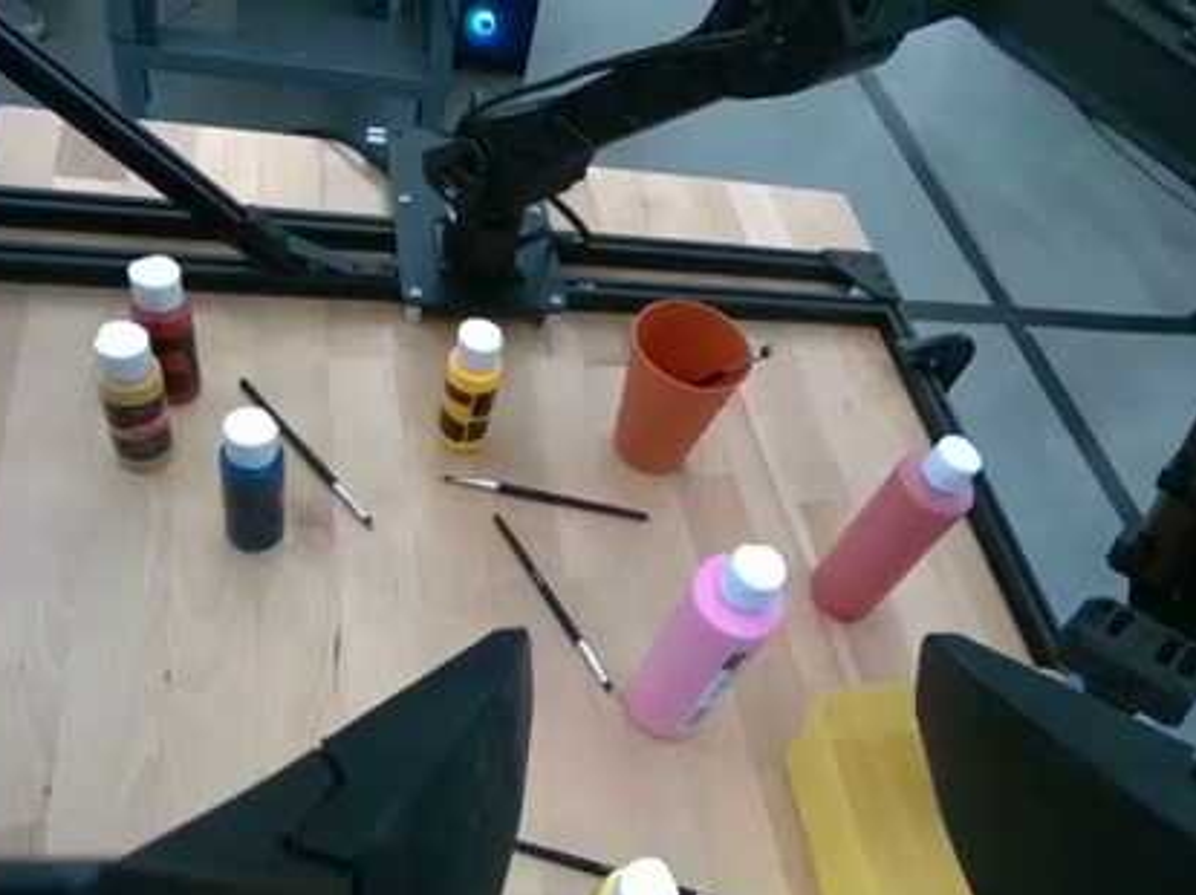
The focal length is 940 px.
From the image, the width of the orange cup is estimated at 0.069 meters.
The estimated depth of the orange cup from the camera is 0.650 meters.
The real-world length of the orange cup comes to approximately 0.119 meters.
